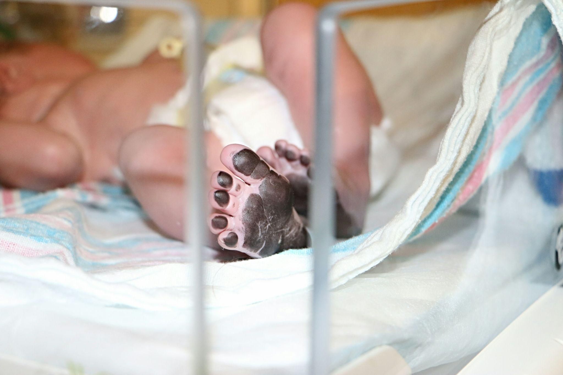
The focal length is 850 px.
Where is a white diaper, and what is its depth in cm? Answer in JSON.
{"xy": [262, 109], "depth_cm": 42.3}
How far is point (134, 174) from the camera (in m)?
0.391
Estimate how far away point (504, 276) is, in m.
0.339
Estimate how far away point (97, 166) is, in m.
0.467
